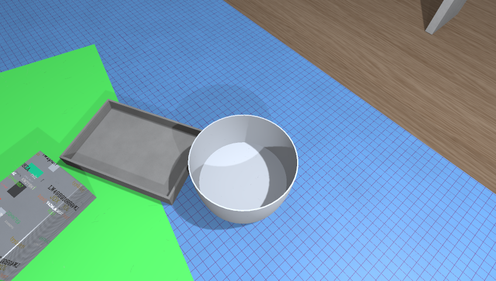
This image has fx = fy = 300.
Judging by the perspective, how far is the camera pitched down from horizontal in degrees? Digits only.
57
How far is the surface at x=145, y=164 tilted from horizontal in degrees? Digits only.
0
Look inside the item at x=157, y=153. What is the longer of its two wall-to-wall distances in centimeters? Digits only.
16.2
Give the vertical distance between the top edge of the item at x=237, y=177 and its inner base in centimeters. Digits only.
5.8
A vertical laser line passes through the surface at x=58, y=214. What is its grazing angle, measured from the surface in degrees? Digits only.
0
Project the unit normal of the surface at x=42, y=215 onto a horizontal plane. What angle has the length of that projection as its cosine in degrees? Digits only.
89
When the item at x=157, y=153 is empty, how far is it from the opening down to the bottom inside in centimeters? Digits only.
1.7
